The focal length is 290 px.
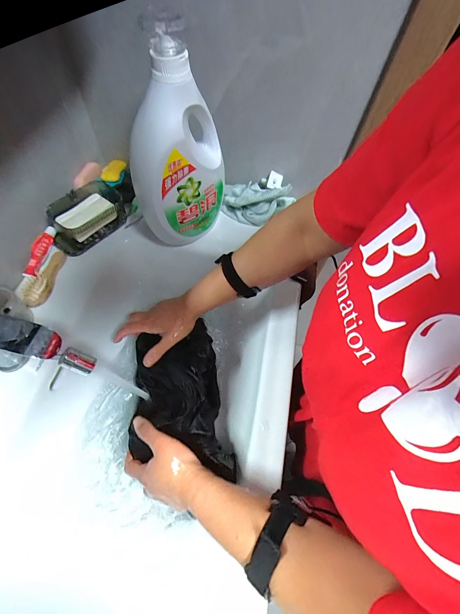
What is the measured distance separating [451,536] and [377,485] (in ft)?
0.129

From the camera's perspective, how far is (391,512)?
16.4cm

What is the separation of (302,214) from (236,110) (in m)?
0.366

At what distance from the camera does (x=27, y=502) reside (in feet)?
1.445

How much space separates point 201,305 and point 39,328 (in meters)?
0.220

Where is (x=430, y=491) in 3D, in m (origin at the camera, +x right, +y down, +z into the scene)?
(0.100, 0.092, 0.143)

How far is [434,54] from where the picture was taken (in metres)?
0.413

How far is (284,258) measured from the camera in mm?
393

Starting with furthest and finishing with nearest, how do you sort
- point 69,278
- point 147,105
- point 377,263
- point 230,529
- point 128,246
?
point 128,246 → point 69,278 → point 147,105 → point 230,529 → point 377,263

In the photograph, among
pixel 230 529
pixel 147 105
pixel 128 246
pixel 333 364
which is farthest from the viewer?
pixel 128 246

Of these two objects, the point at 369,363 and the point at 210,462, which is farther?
the point at 210,462

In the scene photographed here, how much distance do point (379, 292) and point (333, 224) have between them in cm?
11.7

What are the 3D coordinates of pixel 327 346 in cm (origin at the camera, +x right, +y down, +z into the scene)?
(8.4, 3.4, 24.9)

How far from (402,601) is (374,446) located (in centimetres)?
10.1

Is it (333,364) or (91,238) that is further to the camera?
(91,238)

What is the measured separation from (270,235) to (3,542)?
0.572 metres

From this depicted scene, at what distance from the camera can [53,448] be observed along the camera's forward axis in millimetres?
478

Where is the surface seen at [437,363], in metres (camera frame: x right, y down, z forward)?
(0.134, 0.036, 0.185)

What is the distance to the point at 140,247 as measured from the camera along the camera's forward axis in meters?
0.608

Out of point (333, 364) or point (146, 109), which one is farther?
point (146, 109)

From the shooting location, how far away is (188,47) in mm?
362

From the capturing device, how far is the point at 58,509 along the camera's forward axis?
451 millimetres

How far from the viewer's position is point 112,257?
58.8cm
